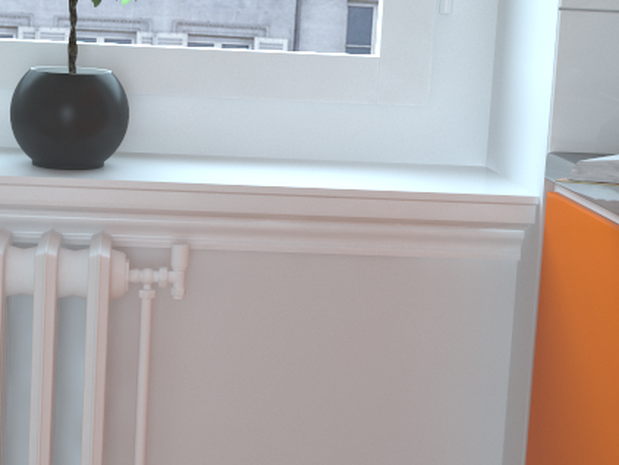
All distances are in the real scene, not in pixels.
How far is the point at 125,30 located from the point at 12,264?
40 cm

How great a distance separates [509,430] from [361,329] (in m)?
0.24

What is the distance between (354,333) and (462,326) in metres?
0.14

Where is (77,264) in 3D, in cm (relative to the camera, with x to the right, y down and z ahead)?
(-28, 4, 158)

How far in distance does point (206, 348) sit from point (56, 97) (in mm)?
385

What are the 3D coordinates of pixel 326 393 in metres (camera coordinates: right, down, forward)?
(0.02, 0.21, 1.75)

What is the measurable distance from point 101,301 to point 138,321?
16 cm

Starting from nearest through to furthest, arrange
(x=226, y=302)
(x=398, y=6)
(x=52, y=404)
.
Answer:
(x=52, y=404)
(x=226, y=302)
(x=398, y=6)

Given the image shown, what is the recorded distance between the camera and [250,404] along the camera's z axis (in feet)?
5.72

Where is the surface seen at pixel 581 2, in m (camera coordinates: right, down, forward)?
(0.33, -0.28, 1.60)

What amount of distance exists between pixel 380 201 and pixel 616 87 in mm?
322

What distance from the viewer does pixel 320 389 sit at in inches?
69.0

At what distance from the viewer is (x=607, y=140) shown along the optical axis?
5.39ft

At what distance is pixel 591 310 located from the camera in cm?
148

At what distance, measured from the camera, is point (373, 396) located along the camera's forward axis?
1.76 metres

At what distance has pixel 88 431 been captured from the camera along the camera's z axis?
1581 millimetres

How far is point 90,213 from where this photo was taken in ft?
5.39

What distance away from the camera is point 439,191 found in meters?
1.66

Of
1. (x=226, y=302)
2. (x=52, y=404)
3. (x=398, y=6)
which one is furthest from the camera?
(x=398, y=6)

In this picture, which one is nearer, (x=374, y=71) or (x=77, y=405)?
(x=77, y=405)

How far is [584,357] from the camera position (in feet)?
4.92

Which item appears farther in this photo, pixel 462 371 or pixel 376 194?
pixel 462 371
